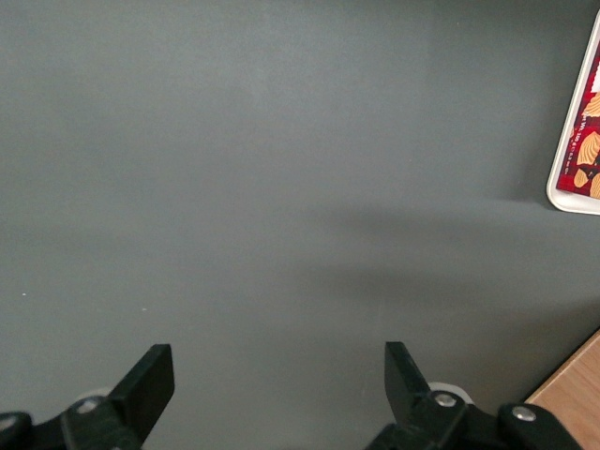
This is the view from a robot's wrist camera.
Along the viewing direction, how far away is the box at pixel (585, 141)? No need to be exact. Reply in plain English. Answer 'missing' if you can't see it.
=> 450 millimetres, roughly.
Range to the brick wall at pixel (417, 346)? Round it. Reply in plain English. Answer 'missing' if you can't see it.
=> missing
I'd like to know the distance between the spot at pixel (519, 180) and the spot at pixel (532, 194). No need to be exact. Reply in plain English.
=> Around 28 millimetres.
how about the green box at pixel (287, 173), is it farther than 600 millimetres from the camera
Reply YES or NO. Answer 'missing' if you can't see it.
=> missing
